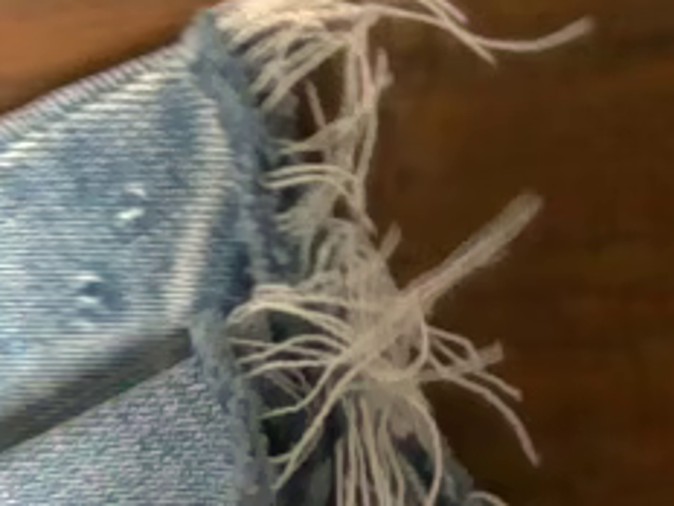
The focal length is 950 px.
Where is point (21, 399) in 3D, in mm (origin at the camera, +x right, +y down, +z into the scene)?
(-36, 17, 102)

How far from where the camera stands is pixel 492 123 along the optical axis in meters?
0.09

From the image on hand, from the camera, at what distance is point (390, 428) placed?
0.299ft

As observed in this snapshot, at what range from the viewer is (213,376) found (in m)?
0.09

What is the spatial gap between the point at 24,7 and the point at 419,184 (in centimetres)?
4.9

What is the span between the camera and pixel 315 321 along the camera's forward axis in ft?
0.30

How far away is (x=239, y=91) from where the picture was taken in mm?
91

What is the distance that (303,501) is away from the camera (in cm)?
9.2

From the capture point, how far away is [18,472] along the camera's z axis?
0.10m

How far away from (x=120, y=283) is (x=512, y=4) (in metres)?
0.05

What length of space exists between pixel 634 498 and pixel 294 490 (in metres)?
0.03

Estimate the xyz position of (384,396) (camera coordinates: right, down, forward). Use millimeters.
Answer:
(4, 14, 91)

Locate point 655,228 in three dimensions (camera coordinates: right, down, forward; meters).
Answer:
(0.029, -0.002, 0.092)

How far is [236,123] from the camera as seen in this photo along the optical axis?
0.300ft

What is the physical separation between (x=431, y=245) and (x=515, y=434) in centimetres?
2.0

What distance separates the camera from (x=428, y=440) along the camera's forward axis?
0.299ft

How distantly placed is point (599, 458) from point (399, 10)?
47 mm

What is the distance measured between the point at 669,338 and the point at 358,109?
0.118 feet
